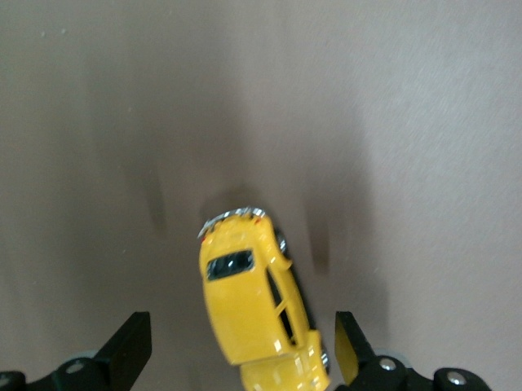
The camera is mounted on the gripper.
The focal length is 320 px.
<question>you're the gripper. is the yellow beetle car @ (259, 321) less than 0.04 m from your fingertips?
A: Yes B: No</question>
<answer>A</answer>
